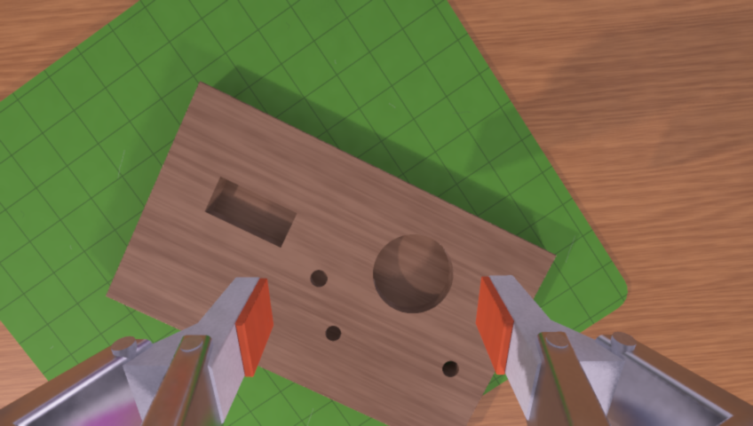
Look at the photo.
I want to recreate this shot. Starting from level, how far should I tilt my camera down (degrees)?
Approximately 86°.

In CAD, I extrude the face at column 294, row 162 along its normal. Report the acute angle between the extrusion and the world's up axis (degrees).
Approximately 0°.

